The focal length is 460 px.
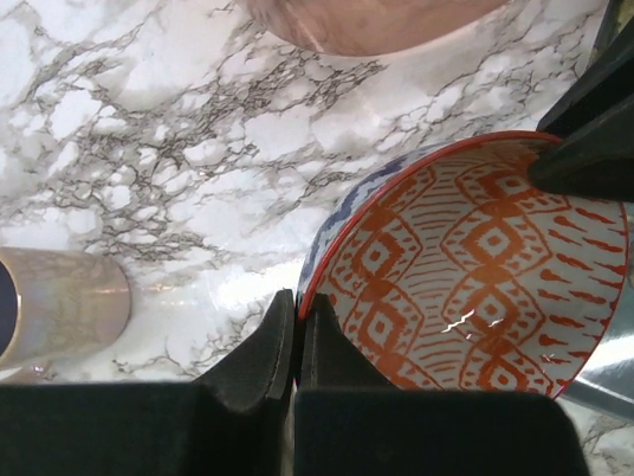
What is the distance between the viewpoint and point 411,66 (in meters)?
0.362

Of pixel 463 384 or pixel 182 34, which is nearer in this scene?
pixel 463 384

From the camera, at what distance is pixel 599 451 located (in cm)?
30.8

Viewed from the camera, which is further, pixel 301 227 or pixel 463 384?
pixel 301 227

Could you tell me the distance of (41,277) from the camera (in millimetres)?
320

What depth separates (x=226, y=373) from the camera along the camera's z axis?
0.276 ft

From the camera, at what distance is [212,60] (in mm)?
407

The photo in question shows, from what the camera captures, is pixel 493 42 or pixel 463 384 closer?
pixel 463 384

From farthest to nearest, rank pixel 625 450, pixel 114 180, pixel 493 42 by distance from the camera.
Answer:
pixel 114 180 → pixel 493 42 → pixel 625 450

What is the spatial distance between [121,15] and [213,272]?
0.258 m

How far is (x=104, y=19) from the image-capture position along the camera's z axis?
439 mm

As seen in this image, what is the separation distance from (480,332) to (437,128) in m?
0.207

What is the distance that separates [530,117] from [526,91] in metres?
0.020

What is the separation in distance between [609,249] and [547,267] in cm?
2.3

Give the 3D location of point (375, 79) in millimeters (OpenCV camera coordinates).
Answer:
(47, -125, 368)

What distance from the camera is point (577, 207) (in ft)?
0.521

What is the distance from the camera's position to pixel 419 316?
0.620 feet

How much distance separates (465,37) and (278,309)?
31.1 cm

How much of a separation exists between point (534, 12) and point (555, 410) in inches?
15.20

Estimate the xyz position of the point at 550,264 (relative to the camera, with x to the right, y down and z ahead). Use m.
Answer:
(0.088, 0.010, 0.172)

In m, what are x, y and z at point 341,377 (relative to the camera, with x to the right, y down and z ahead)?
(0.004, 0.025, 0.081)

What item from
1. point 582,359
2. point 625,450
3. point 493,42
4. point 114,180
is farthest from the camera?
point 114,180

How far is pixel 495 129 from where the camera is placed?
0.343 meters
